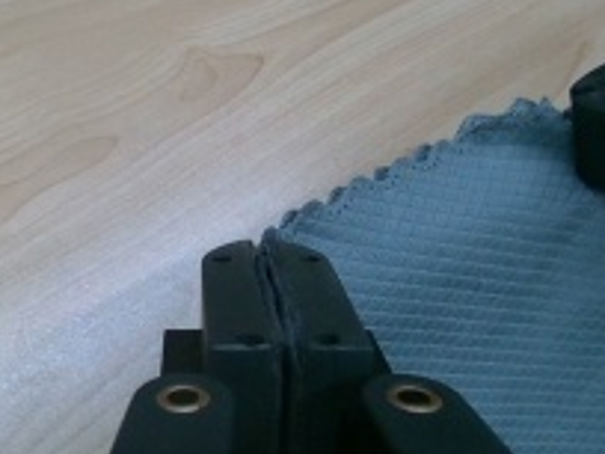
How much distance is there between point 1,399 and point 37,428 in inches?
0.49

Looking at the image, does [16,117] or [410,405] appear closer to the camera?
[410,405]

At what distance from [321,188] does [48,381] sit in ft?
0.35

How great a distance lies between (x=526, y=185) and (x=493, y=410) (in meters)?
0.04

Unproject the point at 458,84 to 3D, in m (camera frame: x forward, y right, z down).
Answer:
(0.265, 0.059, -0.055)

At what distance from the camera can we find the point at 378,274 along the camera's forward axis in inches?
4.49

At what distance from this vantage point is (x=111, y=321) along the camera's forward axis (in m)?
0.17

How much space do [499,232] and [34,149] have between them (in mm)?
145

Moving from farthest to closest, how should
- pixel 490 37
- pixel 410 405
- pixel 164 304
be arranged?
1. pixel 490 37
2. pixel 164 304
3. pixel 410 405

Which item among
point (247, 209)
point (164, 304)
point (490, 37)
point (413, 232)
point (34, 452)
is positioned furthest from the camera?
point (490, 37)

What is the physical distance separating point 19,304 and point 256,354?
11.8cm

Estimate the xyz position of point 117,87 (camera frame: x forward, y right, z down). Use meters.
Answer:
(0.219, -0.064, -0.048)

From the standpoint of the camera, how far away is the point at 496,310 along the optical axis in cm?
12.2

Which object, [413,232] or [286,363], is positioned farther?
[413,232]

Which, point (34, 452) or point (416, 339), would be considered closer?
point (416, 339)

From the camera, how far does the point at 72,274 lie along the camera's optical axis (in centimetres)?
17.9

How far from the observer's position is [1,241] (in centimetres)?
17.7

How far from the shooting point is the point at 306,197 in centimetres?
21.6

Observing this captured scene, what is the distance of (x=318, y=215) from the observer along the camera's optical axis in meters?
0.12

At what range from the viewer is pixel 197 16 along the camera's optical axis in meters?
0.25

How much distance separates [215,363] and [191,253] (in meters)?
0.12

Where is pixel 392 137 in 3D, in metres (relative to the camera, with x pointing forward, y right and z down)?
(0.241, 0.031, -0.032)

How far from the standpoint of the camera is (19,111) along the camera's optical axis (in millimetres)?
203
